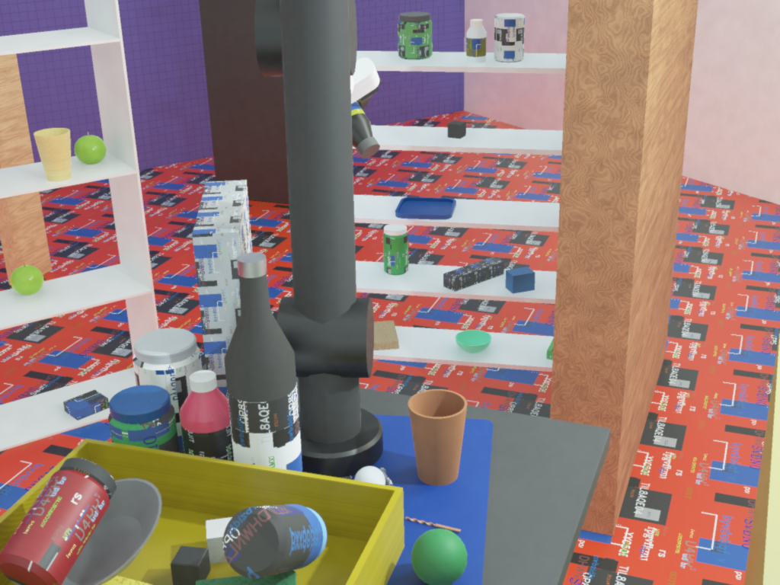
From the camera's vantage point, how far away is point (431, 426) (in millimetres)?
1159

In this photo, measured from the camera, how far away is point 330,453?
3.956ft

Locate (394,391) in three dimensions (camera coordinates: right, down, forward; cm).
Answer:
(1.3, 26.0, 269.0)

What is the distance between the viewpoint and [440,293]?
2.743 meters

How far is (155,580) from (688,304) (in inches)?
95.25

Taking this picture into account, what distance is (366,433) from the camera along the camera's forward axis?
49.07 inches

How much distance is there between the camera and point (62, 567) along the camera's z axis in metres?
0.951

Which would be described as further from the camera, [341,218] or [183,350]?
[183,350]

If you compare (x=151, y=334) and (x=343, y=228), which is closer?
(x=343, y=228)

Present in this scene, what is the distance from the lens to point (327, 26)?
1069mm

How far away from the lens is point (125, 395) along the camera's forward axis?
118.5 centimetres

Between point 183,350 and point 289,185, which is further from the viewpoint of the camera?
point 183,350

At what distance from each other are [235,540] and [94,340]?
2.202 m

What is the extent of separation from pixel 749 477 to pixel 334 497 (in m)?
1.487

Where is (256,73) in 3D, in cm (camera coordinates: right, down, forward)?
(-52.0, -85.2, 397.2)

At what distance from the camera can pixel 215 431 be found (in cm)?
116.3

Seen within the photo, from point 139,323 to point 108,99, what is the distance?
59.6 cm

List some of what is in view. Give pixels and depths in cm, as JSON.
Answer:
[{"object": "jar", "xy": [273, 539], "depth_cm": 93.3}]
